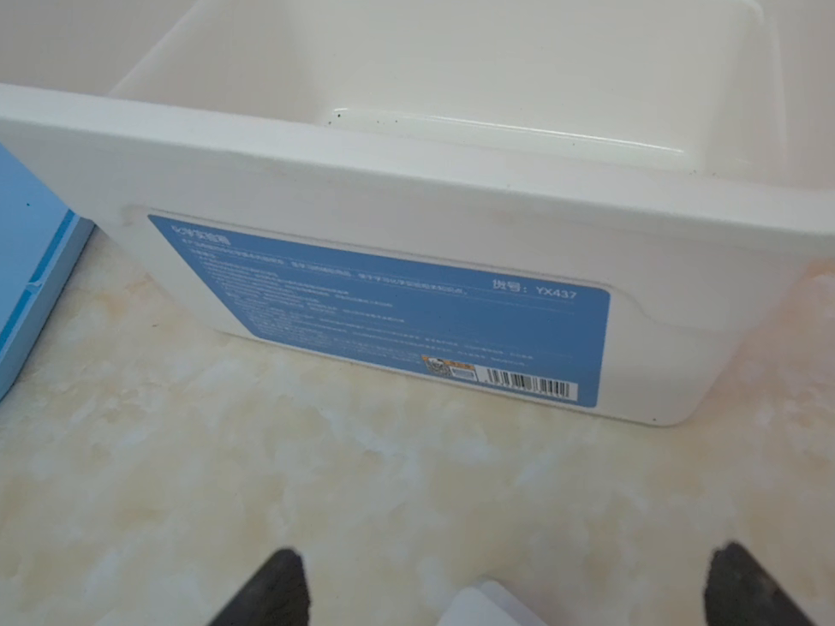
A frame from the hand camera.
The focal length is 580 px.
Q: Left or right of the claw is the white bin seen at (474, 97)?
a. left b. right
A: a. left
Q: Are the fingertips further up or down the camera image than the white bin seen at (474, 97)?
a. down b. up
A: a. down
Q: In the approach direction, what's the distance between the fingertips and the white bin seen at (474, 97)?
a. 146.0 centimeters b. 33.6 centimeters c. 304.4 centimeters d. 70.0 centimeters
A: b. 33.6 centimeters
